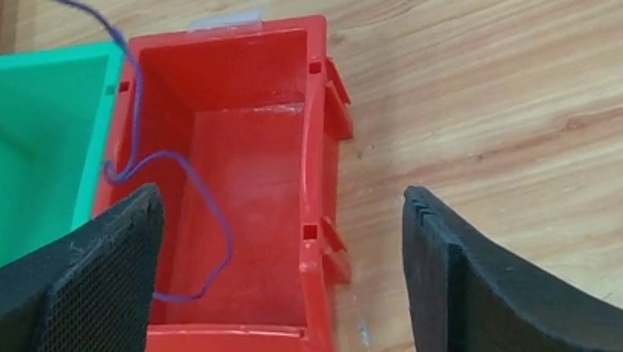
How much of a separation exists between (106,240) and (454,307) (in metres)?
0.056

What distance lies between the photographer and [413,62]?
1.345 feet

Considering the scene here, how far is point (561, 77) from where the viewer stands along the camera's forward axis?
37.9 cm

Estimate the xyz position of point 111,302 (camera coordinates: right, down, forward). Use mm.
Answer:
(-33, 21, 109)

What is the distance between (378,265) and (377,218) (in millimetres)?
27

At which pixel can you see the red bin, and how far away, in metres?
(242, 198), 0.401 metres

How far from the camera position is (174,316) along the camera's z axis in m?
0.384

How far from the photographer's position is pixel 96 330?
10.2 cm

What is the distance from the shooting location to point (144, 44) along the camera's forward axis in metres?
0.372

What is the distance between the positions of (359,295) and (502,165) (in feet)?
0.357

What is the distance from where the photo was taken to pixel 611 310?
0.083 meters

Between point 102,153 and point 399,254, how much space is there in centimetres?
17.1

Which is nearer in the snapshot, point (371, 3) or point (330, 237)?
point (330, 237)

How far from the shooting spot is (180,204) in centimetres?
40.9

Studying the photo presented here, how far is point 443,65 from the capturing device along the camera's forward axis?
0.403m

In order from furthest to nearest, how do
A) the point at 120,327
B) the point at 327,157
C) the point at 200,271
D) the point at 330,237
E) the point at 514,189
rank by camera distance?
1. the point at 200,271
2. the point at 514,189
3. the point at 327,157
4. the point at 330,237
5. the point at 120,327

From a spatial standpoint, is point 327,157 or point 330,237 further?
point 327,157

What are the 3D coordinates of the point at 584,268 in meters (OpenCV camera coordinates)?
(0.139, 0.047, 0.336)
